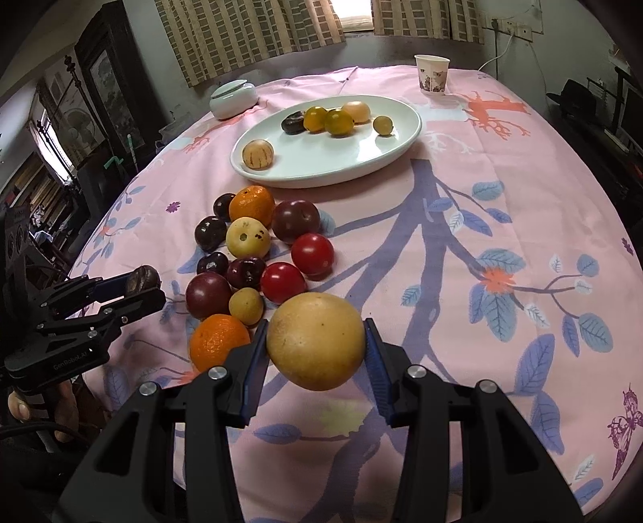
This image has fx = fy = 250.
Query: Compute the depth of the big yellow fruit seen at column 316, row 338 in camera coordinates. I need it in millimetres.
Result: about 98 millimetres
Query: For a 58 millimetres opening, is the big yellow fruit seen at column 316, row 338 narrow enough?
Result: yes
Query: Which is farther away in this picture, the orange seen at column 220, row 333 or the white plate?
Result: the white plate
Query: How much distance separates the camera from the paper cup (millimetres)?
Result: about 325 millimetres
